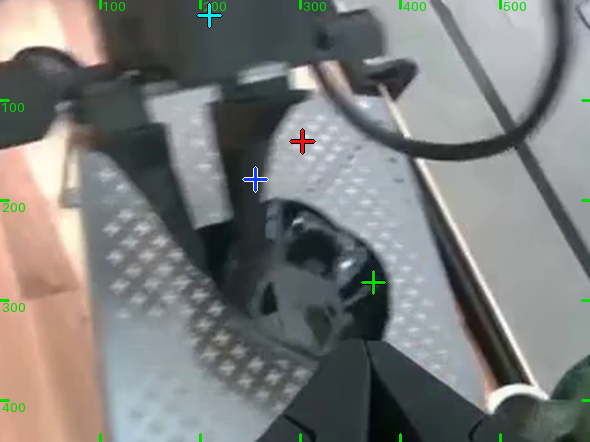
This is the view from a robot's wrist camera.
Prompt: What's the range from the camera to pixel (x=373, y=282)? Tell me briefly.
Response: It's roughly 34.3 centimeters from the lens.

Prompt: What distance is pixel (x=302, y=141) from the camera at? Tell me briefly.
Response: About 39.5 centimeters.

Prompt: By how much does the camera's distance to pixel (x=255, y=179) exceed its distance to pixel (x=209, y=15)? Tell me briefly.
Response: Something like 8.1 centimeters.

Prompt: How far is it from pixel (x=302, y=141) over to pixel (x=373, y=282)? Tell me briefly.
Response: Close to 10.9 centimeters.

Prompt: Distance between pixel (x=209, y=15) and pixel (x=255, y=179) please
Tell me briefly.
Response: Just about 9.3 centimeters.

